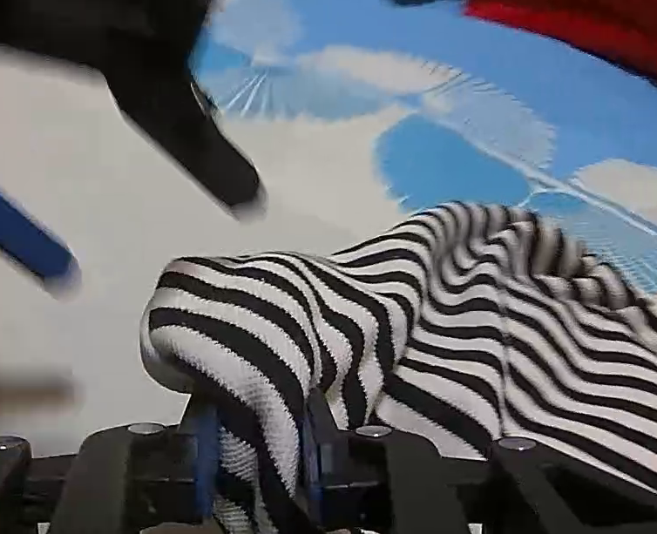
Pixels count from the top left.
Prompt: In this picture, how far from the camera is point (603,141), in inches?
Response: 24.6

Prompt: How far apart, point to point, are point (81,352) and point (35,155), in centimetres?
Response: 21.1

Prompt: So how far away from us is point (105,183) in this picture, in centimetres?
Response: 42.4

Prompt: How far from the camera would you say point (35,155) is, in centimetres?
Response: 44.0

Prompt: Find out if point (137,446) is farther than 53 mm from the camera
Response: Yes

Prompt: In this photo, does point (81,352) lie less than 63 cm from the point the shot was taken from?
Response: Yes

